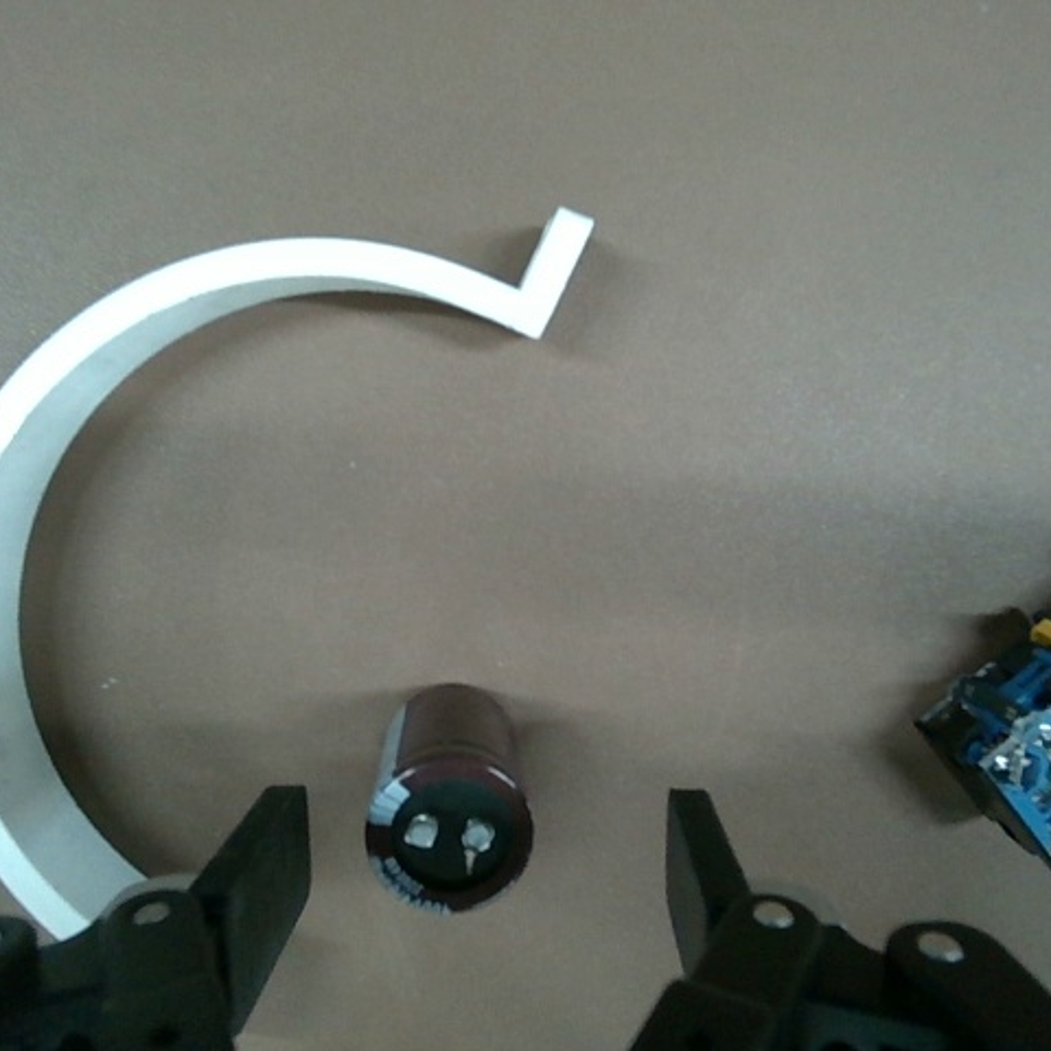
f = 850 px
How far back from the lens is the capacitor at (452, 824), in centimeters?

Somewhere near 14.7 cm.

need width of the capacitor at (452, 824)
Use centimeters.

Just about 2.7 cm.

